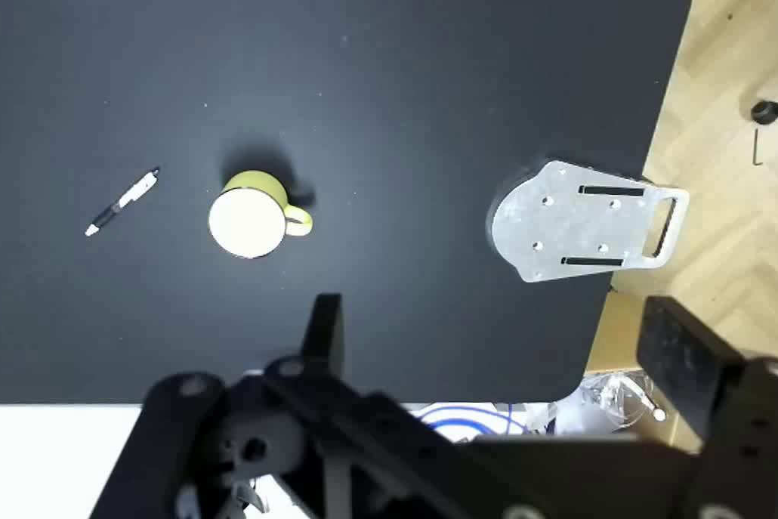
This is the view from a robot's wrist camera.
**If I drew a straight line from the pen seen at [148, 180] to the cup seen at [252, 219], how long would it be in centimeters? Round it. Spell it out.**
Seventeen centimetres

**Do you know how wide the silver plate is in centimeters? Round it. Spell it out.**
Sixteen centimetres

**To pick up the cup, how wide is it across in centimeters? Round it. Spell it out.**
Eleven centimetres

